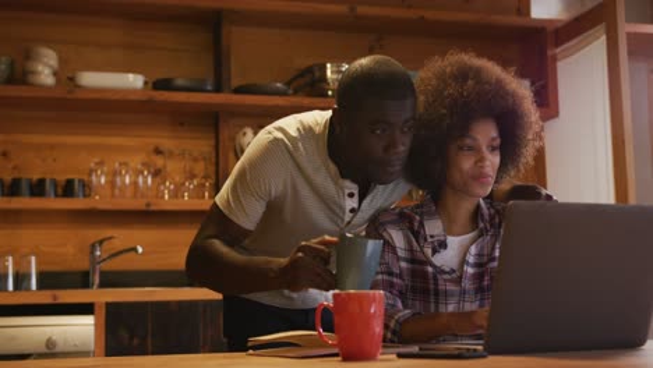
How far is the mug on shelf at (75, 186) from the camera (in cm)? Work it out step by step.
Endpoints: (62, 188), (85, 187)
Real span ≈ 8.8 cm
Span in the image = √((85 - 62)² + (188 - 187)²) = 23 px
Focal length ≈ 910 px
Depth = focal length × real span / span in the image = 910 × 8.8 / 23 = 348.2 cm
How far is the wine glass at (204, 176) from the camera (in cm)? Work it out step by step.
Endpoints: (205, 153), (206, 199)
Real span ≈ 19.3 cm
Span in the image = √((206 - 205)² + (199 - 153)²) = 46 px
Depth = focal length × real span / span in the image = 910 × 19.3 / 46 = 381.8 cm
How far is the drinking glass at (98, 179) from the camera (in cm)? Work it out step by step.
Endpoints: (97, 160), (100, 199)
Real span ≈ 15.9 cm
Span in the image = √((100 - 97)² + (199 - 160)²) = 39 px
Depth = focal length × real span / span in the image = 910 × 15.9 / 39 = 371.0 cm
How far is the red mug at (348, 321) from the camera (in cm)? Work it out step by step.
Endpoints: (350, 290), (350, 360)
Real span ≈ 9.6 cm
Span in the image = 360 - 290 = 70 px
Depth = focal length × real span / span in the image = 910 × 9.6 / 70 = 124.8 cm
